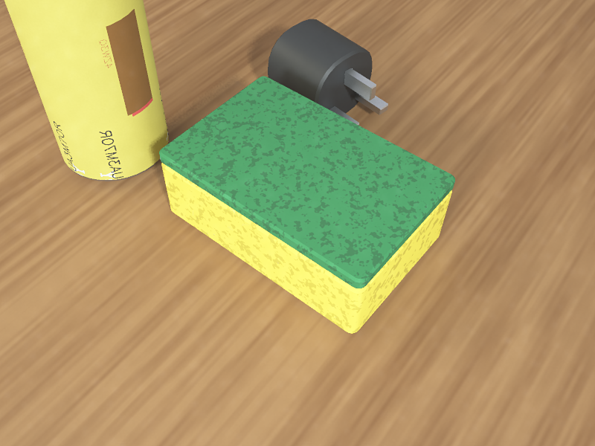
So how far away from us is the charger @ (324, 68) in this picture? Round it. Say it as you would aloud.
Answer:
Thirty-two centimetres
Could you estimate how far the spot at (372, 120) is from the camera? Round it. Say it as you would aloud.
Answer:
Thirty-five centimetres
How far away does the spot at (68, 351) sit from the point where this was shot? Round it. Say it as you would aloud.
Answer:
Twenty-six centimetres
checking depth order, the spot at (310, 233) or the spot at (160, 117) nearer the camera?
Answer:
The spot at (310, 233)
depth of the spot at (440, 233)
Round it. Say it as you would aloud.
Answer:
Thirty centimetres
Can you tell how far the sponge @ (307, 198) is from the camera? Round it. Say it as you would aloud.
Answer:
Twenty-six centimetres
